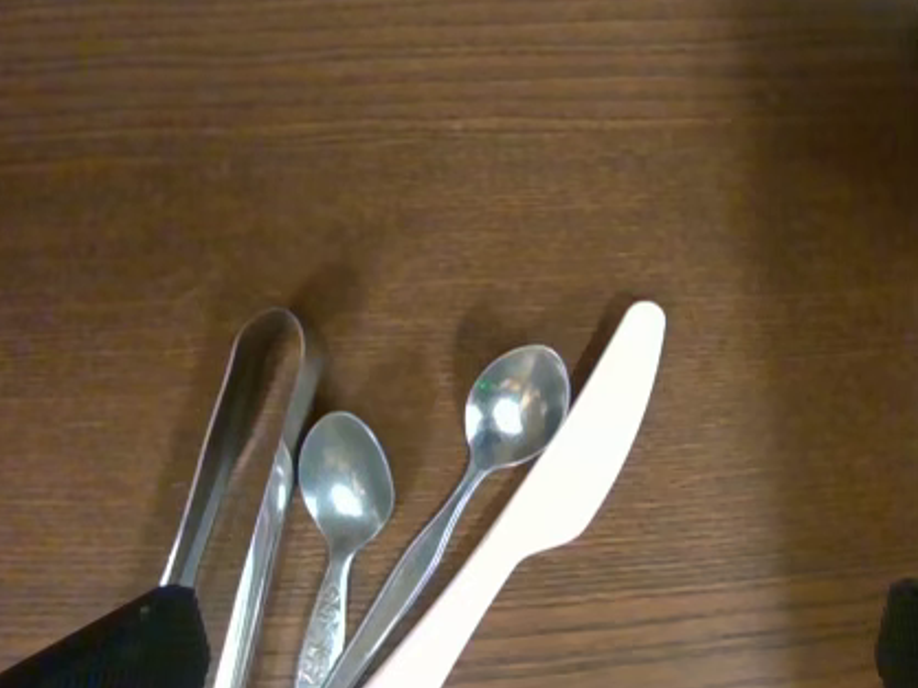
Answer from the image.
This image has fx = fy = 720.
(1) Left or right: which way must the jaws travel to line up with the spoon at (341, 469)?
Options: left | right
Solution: left
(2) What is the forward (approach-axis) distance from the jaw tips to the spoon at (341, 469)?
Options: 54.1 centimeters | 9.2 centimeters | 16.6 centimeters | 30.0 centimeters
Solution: 9.2 centimeters
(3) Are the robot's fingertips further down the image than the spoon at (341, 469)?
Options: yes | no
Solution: yes
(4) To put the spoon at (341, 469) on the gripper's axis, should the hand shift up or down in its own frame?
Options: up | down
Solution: down
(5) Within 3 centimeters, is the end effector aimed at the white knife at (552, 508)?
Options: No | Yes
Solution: No
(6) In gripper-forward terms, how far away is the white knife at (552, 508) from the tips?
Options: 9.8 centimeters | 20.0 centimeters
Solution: 9.8 centimeters
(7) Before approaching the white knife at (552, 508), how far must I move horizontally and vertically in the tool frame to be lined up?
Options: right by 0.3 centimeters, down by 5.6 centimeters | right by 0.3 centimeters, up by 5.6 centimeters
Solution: right by 0.3 centimeters, down by 5.6 centimeters
